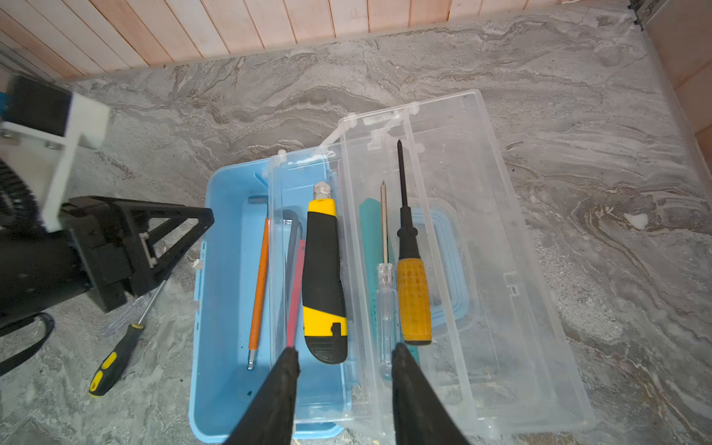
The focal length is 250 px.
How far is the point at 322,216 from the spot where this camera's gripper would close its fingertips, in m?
0.167

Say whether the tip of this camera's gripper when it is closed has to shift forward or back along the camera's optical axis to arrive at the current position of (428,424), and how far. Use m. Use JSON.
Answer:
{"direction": "back", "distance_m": 0.034}

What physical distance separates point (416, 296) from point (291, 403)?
11.5 cm

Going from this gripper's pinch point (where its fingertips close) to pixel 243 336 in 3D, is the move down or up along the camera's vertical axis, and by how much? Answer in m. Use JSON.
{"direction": "down", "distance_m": 0.089}

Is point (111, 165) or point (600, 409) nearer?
point (600, 409)

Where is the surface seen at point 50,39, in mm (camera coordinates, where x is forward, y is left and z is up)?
(511, 595, 349)

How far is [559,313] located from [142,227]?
404 millimetres

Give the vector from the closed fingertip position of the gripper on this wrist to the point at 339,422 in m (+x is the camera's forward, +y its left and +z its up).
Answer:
(0.100, -0.002, -0.099)

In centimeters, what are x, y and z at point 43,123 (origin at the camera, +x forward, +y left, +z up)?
(16.0, 19.1, 5.8)

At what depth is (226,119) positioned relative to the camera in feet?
1.434

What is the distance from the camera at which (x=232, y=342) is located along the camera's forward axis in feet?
0.996

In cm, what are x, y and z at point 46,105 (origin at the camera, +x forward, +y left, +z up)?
(16.2, 19.0, 7.0)

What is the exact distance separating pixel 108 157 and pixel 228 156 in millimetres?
255

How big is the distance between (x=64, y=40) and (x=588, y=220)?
37.41 inches

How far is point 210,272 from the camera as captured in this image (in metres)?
0.284

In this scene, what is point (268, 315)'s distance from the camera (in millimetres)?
320

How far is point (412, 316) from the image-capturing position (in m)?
0.170

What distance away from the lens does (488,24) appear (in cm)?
39.3

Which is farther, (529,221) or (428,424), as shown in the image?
(529,221)

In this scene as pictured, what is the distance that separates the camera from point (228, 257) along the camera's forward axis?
0.322m

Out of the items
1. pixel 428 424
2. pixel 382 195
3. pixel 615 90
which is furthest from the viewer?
pixel 615 90

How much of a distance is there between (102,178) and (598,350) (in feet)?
2.442

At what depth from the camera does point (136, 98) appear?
1.635 feet

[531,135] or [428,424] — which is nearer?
[428,424]

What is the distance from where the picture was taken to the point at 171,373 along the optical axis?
32.2 centimetres

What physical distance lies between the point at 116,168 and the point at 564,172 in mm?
698

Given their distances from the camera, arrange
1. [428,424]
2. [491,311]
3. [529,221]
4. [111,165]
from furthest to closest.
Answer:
[111,165], [529,221], [491,311], [428,424]
